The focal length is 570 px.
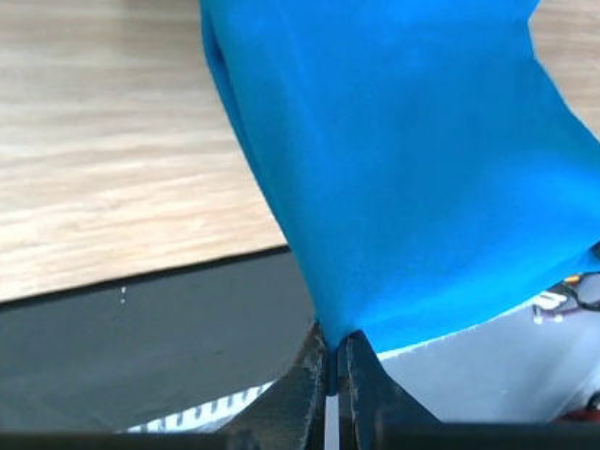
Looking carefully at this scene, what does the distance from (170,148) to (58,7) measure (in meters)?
0.068

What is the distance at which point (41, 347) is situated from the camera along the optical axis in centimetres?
26.8

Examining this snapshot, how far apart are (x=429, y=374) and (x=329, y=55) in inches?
13.77

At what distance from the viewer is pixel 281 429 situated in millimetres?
80

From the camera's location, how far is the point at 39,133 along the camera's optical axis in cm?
22.0

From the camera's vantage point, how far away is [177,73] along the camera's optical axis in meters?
0.235

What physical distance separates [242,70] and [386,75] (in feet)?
0.211

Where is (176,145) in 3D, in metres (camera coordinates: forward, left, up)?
(0.251, 0.052, 0.034)

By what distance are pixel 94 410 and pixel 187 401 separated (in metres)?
0.055

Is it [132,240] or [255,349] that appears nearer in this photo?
[132,240]

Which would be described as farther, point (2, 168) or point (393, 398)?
point (2, 168)

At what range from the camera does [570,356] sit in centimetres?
66.9

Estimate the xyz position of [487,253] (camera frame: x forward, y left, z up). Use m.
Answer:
(0.194, -0.066, -0.010)

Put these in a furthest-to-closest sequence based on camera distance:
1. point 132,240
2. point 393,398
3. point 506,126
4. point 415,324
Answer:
point 132,240 → point 506,126 → point 415,324 → point 393,398

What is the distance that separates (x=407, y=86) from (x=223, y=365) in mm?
198

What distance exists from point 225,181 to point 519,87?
0.144 meters

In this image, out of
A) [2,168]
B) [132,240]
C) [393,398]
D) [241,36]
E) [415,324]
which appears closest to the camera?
[393,398]

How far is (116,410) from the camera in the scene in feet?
1.028

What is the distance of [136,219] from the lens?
0.261 meters

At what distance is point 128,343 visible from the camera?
0.961 ft

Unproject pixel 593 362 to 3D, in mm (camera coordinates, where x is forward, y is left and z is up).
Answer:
(730, -400, -187)

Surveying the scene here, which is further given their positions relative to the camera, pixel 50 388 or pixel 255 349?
pixel 255 349

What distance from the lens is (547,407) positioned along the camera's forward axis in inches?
28.80
